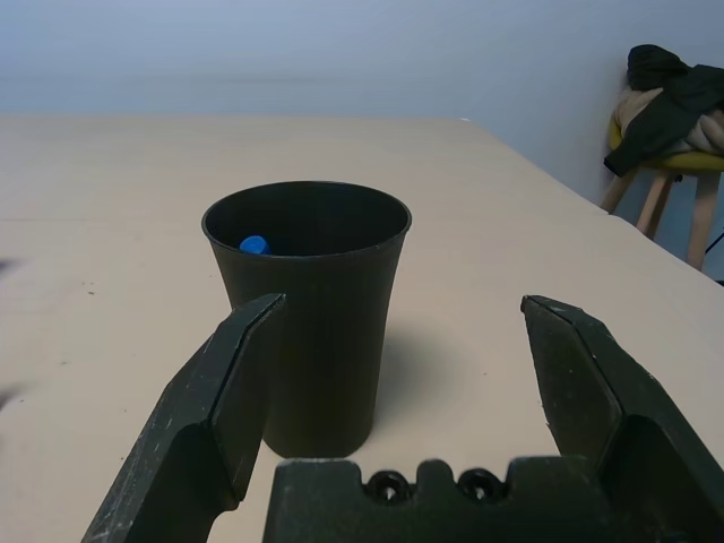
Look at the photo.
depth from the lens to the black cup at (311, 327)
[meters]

That's 0.165 meters.

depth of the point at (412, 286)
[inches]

The depth is 14.1 inches.

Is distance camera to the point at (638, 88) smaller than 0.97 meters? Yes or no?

No

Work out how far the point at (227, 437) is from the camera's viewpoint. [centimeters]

It's roughly 8.6 centimeters from the lens.

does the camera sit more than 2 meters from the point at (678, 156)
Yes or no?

No

